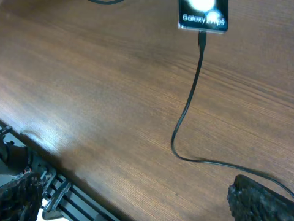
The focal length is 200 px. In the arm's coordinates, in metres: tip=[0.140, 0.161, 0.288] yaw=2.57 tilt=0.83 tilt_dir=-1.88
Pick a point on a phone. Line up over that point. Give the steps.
Phone: pixel (204, 15)
Where the gripper would land: (185, 186)
Offset right in the picture ≈ 0.055 m
Offset up in the picture ≈ 0.211 m
Picture right, in the arm's axes = (cos(yaw), sin(yaw)) = (cos(2.57), sin(2.57)) = (-0.841, 0.541)
Picture up, in the arm's axes = (-sin(yaw), cos(yaw)) = (-0.541, -0.841)
Move = offset right × picture right + offset up × picture up = 0.055 × (-0.841, 0.541) + 0.211 × (-0.541, -0.841) = (-0.160, -0.148) m
Goal = tip + move = (0.140, 0.161) + (-0.160, -0.148) = (-0.020, 0.013) m
Distance to move = √((-0.160)² + (-0.148)²) = 0.218 m
Already lined up (within 0.02 m)? 0.218 ≥ 0.02, so no
